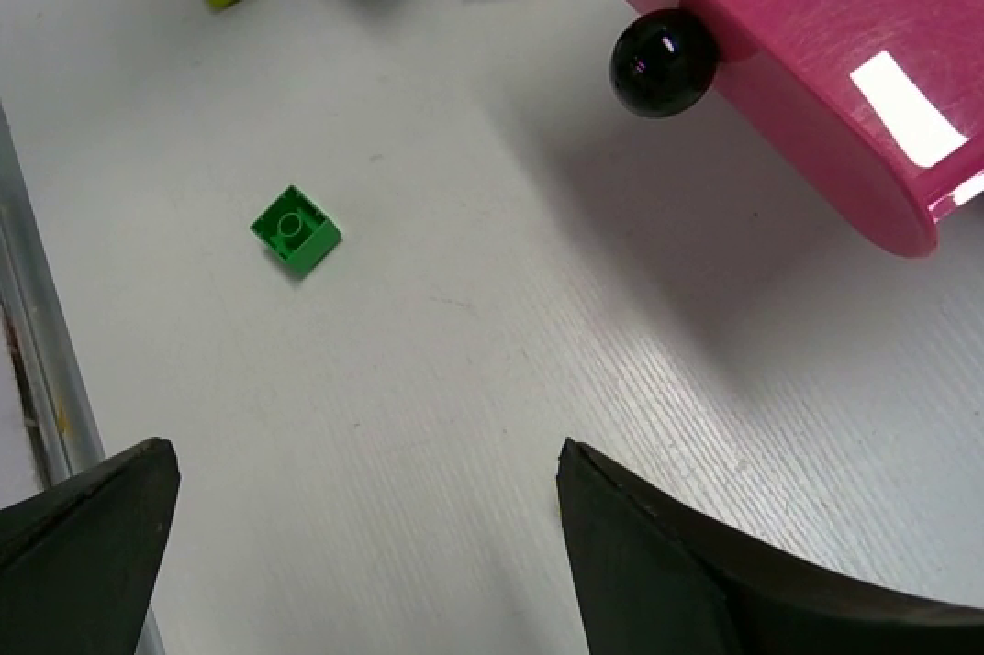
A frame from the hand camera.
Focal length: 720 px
If sunlight bounced off a mirror at the knob and landed on the green lego @ (296, 230), which way in the frame would the reflected light travel, right or left? left
If you stood facing the lens, would the knob be on your right compared to the green lego @ (296, 230)? no
Moving straight at a fixed speed, which of the green lego @ (296, 230) or the knob would take the camera fewer seconds to touch? the knob
Of the green lego @ (296, 230) and the knob, is the knob the one that isn't nearer the camera? no
